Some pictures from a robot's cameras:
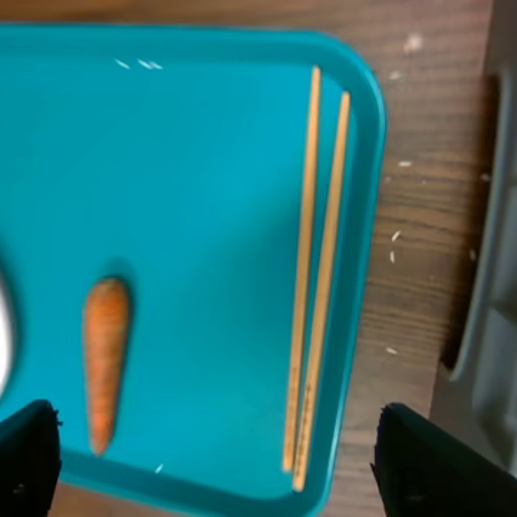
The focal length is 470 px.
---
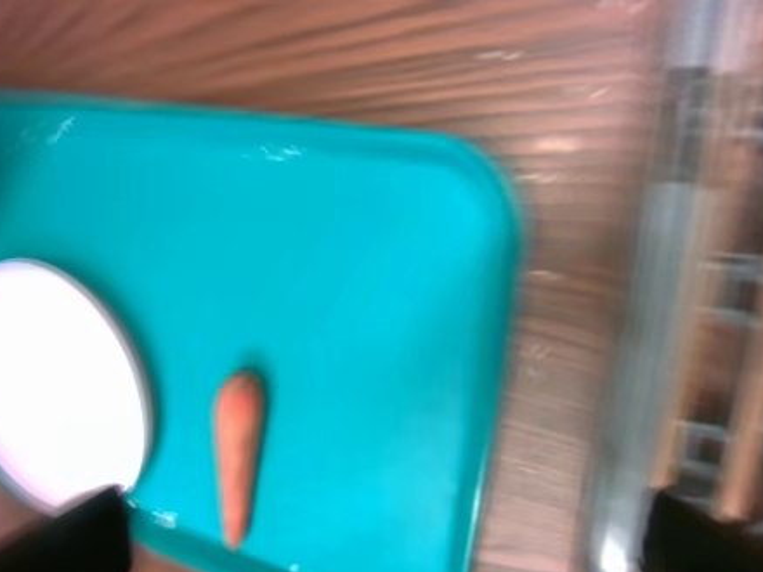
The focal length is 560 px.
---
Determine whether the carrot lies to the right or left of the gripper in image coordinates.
left
